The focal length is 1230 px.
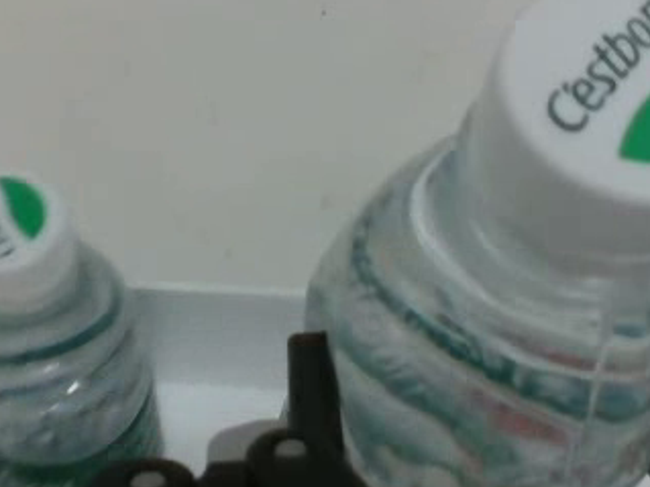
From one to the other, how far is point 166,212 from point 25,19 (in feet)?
0.41

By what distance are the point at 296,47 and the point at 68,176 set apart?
12.2 centimetres

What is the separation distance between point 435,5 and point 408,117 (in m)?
0.07

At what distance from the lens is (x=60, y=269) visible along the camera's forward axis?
306 millimetres

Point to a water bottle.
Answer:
(532, 320)

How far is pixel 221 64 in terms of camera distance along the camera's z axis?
557 mm

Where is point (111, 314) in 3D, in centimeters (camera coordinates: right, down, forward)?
(-5.8, 1.9, 33.4)

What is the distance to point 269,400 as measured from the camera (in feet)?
1.54

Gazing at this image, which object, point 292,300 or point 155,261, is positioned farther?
point 155,261

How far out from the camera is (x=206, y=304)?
0.42 m

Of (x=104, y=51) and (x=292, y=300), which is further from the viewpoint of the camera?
(x=104, y=51)

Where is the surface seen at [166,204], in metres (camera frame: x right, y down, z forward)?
(-0.067, -0.016, 0.518)

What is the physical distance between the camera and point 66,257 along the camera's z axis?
0.31 m

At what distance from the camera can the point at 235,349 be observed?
0.45m

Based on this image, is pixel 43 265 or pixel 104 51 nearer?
pixel 43 265

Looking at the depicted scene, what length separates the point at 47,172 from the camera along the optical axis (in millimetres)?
523

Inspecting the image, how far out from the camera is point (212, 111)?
54.4 centimetres
